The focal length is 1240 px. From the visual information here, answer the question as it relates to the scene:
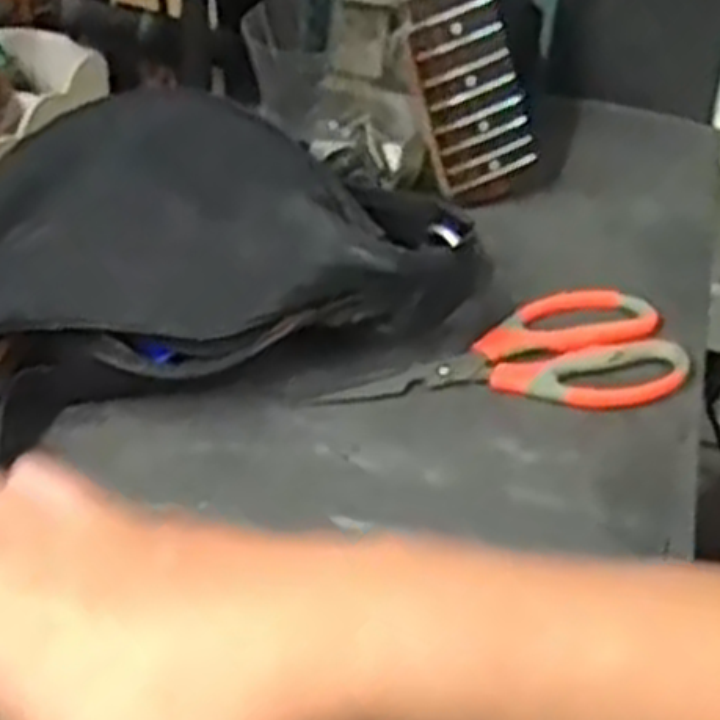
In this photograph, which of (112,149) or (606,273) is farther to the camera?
(606,273)

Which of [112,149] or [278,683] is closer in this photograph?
[278,683]

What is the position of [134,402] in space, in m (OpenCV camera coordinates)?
(-0.107, 0.020, 0.591)

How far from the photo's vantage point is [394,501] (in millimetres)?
568

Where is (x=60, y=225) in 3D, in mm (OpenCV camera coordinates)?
(-146, -66, 613)

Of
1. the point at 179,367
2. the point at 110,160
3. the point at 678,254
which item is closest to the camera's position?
the point at 179,367

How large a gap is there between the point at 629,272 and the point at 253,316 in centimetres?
25.1

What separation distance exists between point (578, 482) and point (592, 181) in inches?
9.95

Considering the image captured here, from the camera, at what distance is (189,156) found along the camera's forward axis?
0.63 metres

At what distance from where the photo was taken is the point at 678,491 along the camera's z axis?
1.854 feet

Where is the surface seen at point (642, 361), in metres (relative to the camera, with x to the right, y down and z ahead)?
(0.143, 0.001, 0.629)

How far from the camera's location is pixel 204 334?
565 millimetres

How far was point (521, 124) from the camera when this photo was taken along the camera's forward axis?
74.1 centimetres

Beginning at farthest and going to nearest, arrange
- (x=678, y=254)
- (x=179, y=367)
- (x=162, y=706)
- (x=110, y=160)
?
(x=678, y=254) > (x=110, y=160) > (x=179, y=367) > (x=162, y=706)

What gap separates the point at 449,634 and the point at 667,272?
403 millimetres

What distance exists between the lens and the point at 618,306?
0.66m

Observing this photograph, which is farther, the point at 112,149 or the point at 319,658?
the point at 112,149

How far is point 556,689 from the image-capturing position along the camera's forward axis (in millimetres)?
352

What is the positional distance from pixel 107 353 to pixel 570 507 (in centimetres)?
22.3

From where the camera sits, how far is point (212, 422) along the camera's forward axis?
1.942 ft

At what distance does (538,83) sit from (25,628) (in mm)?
571

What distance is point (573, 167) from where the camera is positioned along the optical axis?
0.76 m

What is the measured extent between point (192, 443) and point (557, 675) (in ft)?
0.90
